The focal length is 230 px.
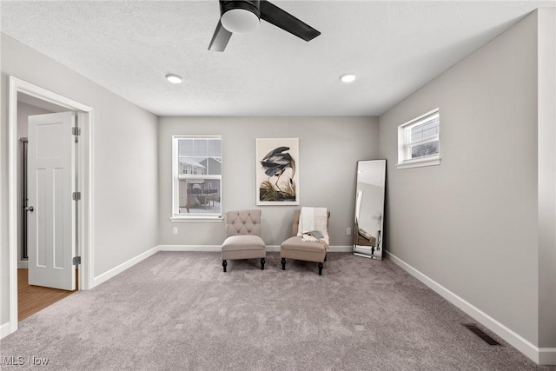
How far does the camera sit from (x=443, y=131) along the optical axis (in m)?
2.55

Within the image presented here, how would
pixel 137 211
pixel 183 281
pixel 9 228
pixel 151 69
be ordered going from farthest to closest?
pixel 137 211, pixel 183 281, pixel 151 69, pixel 9 228

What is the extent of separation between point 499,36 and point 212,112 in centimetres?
361

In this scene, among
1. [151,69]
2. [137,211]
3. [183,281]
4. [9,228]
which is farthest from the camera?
[137,211]

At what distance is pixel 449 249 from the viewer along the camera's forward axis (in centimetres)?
247

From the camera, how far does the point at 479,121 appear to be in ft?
6.84

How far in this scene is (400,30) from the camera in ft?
6.09

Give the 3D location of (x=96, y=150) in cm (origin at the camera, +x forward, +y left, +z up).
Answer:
(286, 225, 43)

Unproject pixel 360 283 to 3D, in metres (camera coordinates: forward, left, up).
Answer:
(2.89, -1.03, -1.23)

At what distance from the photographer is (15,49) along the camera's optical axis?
198cm

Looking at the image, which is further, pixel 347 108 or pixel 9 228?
pixel 347 108

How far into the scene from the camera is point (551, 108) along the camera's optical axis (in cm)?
160

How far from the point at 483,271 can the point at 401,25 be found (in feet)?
7.25

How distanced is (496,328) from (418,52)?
8.23ft

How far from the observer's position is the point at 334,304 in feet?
7.87

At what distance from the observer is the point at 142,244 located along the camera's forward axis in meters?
3.81

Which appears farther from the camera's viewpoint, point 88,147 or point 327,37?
point 88,147

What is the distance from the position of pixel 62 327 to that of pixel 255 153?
3231 mm

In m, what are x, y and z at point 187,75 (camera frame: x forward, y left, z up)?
(2.62, 1.03, 1.25)

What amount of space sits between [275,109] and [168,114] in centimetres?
195

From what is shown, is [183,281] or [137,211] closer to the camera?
[183,281]

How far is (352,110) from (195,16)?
2871mm

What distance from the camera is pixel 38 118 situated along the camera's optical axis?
275 centimetres
